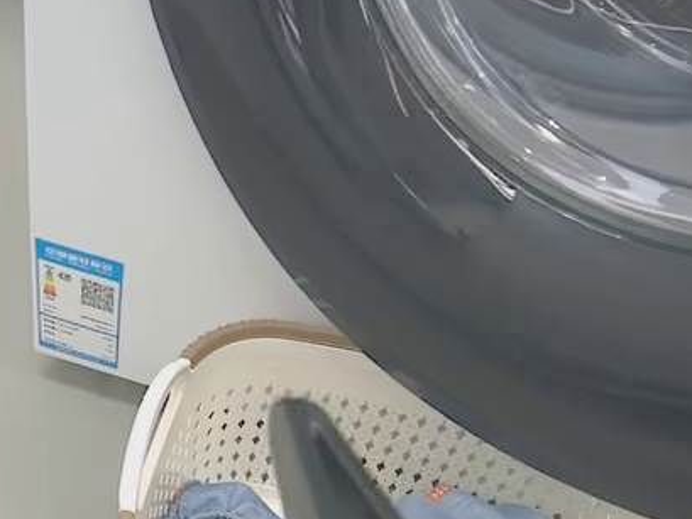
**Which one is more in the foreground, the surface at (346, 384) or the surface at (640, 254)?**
the surface at (640, 254)

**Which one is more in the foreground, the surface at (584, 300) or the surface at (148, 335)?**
the surface at (584, 300)

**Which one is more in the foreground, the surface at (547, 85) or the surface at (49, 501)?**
the surface at (547, 85)

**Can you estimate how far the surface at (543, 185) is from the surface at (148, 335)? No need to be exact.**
0.27m

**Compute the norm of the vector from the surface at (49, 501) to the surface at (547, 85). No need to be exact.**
0.38m

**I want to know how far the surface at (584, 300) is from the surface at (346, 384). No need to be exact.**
0.16m

